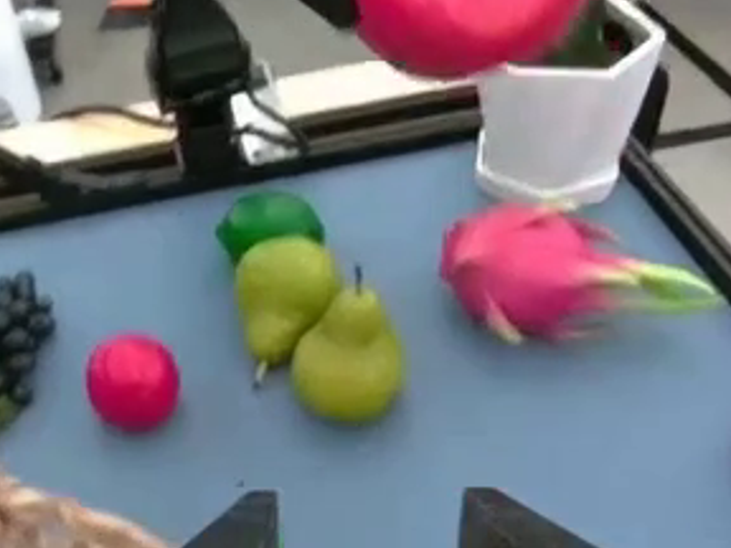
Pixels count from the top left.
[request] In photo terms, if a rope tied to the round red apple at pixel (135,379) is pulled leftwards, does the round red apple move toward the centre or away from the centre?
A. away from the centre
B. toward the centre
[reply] A. away from the centre
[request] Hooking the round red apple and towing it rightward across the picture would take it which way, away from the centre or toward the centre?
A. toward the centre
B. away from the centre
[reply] A. toward the centre
